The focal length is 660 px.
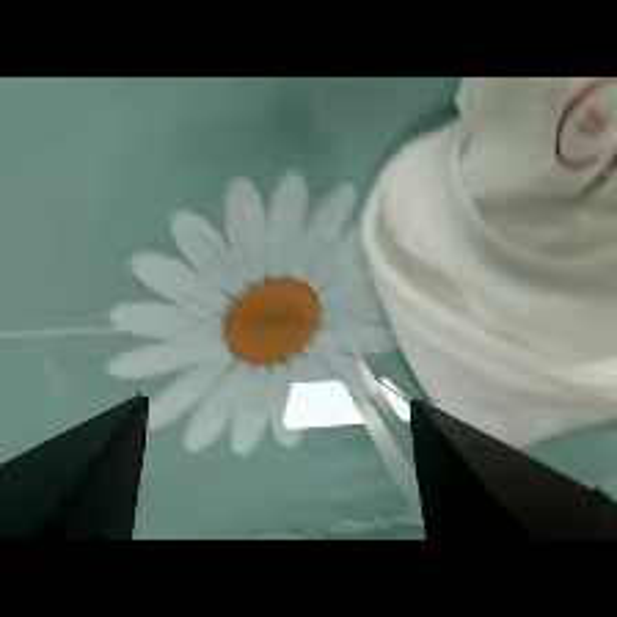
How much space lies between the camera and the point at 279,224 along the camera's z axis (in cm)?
23.7

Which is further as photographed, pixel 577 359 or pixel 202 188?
pixel 577 359

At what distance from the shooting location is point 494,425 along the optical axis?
1.029ft

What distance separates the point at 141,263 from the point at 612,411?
253 mm

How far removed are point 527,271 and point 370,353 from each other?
7.9 centimetres

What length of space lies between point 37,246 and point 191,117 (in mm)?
65

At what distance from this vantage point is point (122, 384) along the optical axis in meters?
0.237

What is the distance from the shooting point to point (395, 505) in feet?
1.021

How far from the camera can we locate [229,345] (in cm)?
24.7

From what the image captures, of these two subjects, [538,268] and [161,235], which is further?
[538,268]

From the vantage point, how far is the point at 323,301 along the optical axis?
254mm

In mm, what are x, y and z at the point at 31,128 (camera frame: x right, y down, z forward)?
(-77, -58, 199)

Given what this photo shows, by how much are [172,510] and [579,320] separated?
0.656 ft

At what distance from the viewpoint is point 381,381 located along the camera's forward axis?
0.279 m

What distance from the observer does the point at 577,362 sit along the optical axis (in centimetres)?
31.1

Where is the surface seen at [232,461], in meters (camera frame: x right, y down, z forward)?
(-0.022, 0.057, 0.267)

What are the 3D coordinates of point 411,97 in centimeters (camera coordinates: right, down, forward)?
(4.5, -8.0, 23.8)

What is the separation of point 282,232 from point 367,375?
7.5cm

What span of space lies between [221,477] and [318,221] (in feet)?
0.360

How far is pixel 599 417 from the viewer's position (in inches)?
13.25

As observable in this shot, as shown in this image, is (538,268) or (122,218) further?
(538,268)
